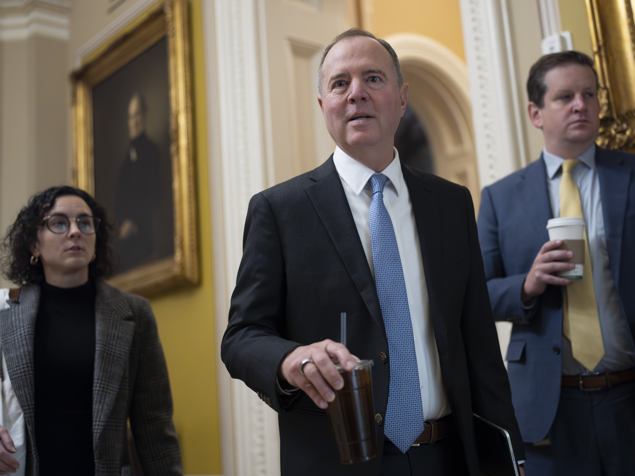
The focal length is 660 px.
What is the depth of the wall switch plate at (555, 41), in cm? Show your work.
Edges: (541, 45), (572, 40)
Actual span ≈ 13.9 cm
Span in the image = √((572 - 541)² + (45 - 40)²) = 31 px
Distance = focal length × actual span / span in the image = 660 × 13.9 / 31 = 295.9 cm
